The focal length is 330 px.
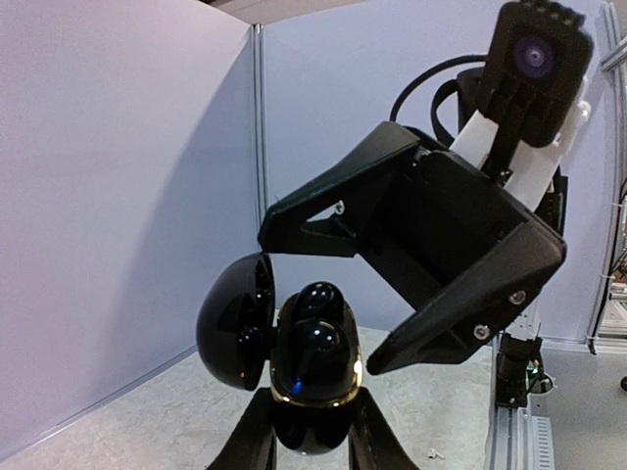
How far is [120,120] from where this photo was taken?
602 mm

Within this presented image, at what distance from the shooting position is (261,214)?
3.558ft

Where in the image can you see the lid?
[233,329]

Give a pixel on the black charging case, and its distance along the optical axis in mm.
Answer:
(315, 391), 79 mm

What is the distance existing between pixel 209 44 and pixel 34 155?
55.1 cm

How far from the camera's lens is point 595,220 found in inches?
24.28

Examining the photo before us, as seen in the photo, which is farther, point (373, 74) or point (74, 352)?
point (373, 74)

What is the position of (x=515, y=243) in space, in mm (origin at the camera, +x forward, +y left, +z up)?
(100, -71, -4)

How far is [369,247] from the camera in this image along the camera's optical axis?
165 millimetres

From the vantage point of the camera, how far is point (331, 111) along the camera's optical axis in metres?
0.907

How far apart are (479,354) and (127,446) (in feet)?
2.624

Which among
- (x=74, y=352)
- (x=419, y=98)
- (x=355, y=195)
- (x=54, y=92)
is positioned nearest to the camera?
(x=355, y=195)

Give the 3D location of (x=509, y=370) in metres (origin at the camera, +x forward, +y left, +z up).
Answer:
(0.576, -0.420, -0.295)

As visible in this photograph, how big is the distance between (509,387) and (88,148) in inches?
38.87

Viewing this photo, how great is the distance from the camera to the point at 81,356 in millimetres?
546

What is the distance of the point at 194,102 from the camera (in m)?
0.785

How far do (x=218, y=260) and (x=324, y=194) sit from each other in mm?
862

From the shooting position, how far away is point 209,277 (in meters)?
0.891

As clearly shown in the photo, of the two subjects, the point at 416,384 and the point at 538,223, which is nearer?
the point at 538,223
